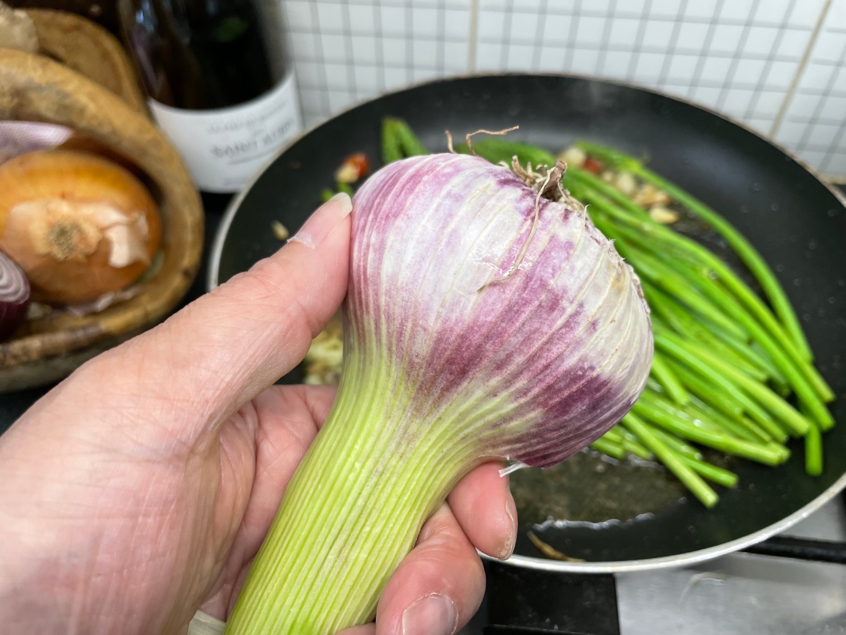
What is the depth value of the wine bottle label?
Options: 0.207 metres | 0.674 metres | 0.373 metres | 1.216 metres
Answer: 0.373 metres
